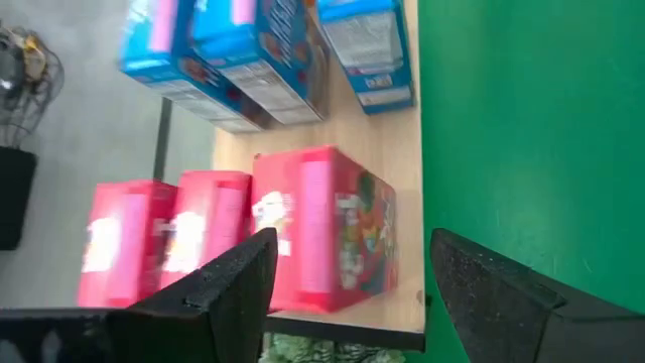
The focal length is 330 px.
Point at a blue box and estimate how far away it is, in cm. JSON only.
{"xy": [364, 23], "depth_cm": 16.1}
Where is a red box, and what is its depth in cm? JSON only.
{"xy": [131, 215], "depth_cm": 17.5}
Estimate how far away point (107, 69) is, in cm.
193.8
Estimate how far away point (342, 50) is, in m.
0.18
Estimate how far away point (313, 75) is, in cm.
25.7
